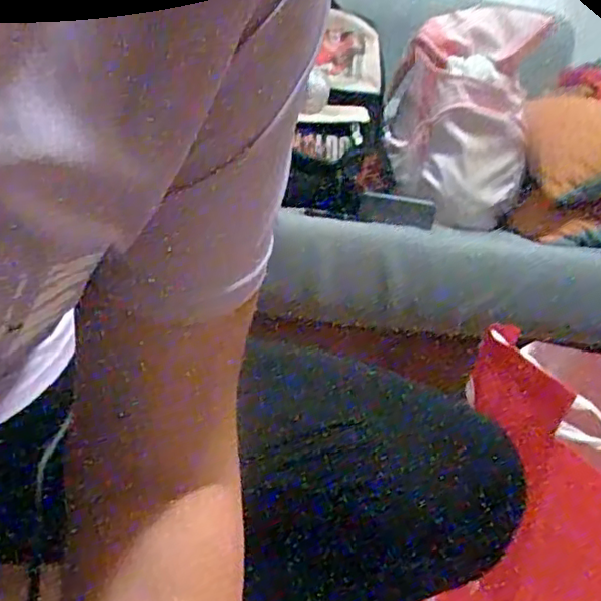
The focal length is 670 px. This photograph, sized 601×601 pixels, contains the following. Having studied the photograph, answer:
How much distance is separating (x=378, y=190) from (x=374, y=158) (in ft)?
0.202

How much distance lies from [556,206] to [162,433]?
927 mm

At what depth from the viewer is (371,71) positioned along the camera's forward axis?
118.8 cm

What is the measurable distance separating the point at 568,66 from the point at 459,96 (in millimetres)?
424

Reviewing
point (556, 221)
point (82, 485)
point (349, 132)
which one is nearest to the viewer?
point (82, 485)

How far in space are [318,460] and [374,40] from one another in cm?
74.3

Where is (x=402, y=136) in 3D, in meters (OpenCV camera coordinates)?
(0.168, -0.270, 1.112)

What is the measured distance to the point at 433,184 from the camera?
1.052 m

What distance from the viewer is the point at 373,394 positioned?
1.113m

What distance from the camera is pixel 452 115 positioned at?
3.439ft

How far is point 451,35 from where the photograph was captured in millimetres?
1130

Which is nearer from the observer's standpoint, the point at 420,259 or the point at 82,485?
the point at 82,485

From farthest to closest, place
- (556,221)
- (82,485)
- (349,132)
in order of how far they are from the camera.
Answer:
(349,132)
(556,221)
(82,485)

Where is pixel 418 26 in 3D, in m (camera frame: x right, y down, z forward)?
(0.203, -0.469, 1.158)

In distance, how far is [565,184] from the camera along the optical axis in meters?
1.085

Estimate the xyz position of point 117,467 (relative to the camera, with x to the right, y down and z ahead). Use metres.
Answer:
(-0.081, 0.074, 0.298)

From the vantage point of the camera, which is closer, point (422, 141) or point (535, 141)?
point (422, 141)

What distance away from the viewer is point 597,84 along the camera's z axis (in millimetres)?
1230

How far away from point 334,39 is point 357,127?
0.191 m

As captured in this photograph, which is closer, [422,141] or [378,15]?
[422,141]

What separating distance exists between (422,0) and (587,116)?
351mm

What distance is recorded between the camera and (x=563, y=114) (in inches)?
48.80

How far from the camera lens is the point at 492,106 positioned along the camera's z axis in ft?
3.456
